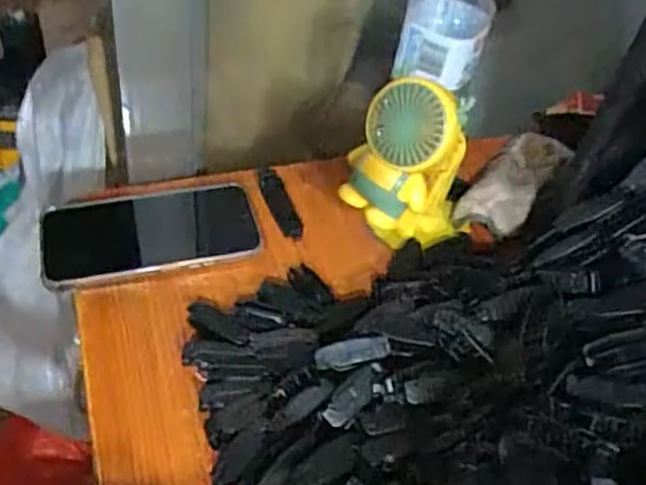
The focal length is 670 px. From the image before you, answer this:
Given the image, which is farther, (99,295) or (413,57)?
(413,57)

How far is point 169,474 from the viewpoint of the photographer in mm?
411

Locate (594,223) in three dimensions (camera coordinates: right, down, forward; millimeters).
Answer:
(185, -13, 471)

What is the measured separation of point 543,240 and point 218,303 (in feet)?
0.777

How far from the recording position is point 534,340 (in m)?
0.426

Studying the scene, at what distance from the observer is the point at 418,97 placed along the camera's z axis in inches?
18.04

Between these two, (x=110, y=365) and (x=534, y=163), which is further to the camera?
(x=534, y=163)

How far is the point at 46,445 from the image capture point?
0.864 meters

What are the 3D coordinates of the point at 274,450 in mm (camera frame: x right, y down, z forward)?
(-29, 123, 403)

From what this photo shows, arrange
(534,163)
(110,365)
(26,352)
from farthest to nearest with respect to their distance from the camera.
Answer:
(26,352), (534,163), (110,365)

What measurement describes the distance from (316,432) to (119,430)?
126 millimetres

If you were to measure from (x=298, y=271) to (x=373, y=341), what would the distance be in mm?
105

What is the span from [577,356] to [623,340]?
2.8 cm

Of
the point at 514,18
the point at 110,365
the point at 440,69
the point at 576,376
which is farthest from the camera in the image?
the point at 514,18

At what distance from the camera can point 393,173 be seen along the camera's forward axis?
0.479m

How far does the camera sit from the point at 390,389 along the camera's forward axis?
1.352 ft

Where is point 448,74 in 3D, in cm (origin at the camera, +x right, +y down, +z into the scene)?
(10.1, -13.5, 54.1)

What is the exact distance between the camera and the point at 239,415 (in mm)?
423

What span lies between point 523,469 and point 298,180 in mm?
310

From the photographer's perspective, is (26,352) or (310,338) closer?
(310,338)

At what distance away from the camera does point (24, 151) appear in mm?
736

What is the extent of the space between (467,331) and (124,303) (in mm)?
243

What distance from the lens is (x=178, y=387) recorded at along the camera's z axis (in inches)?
17.50
